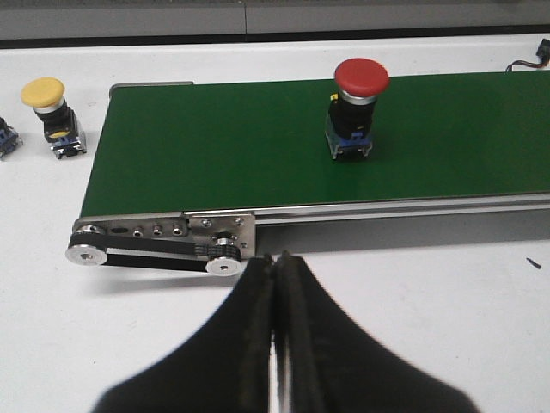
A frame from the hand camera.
In the camera view, does sliding the red button @ x=363, y=77 away from the yellow button @ x=43, y=92 mean moving it left or right? right
Which way would you flick the red button @ x=363, y=77, right or left from the camera's view, to widen its gap to the yellow button @ x=43, y=92? right
